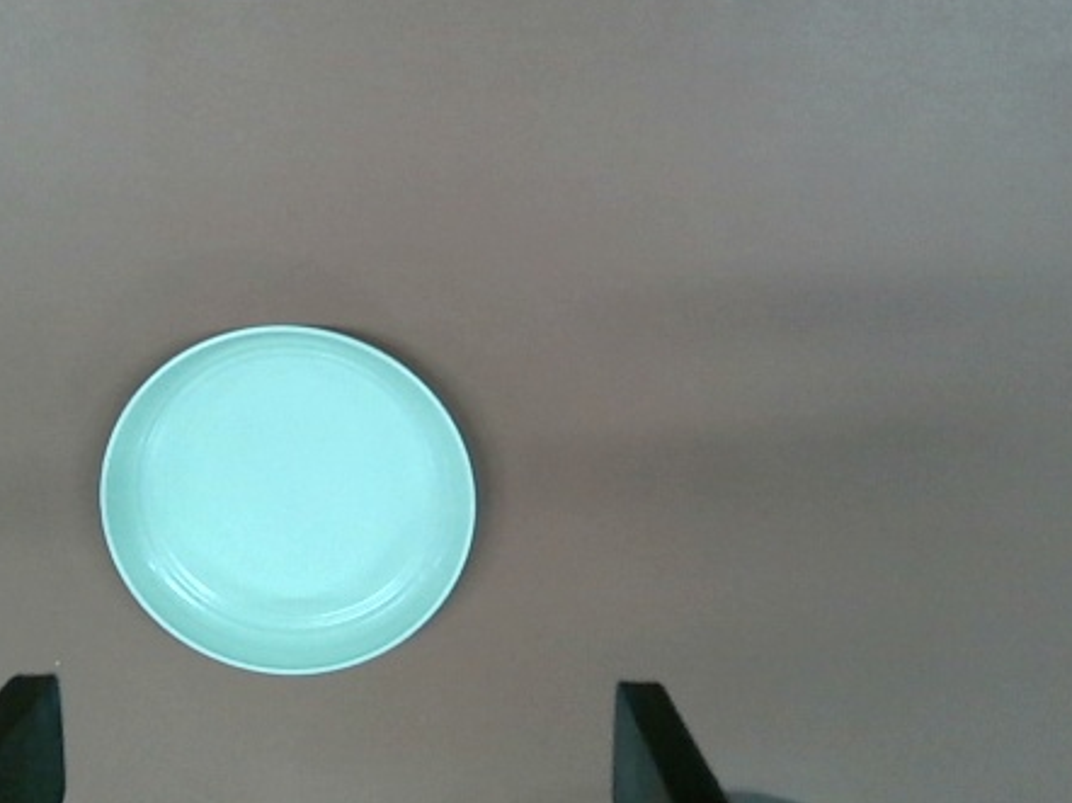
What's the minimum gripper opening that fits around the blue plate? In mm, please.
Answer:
199 mm.
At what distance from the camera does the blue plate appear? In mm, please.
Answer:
515 mm.
